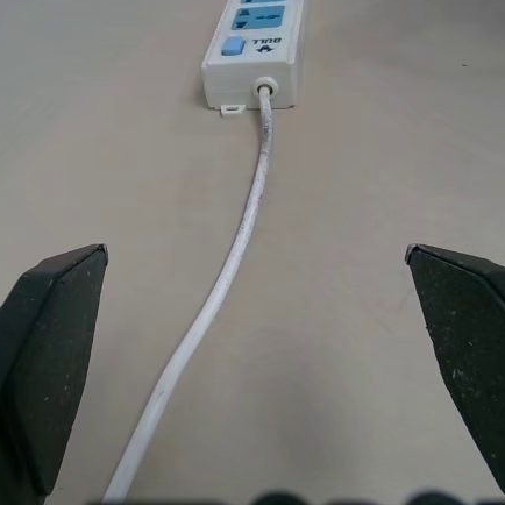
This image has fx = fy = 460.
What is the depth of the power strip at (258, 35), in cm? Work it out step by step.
Physical size ≈ 5.5 cm
Opposite edges: (215, 32), (302, 39)
Size in the image = √((302 - 215)² + (39 - 32)²) = 87 px
Distance = focal length × physical size / size in the image = 460 × 5.5 / 87 = 29.1 cm
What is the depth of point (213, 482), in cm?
14.9
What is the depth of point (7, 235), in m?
0.249
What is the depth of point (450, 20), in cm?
32.2
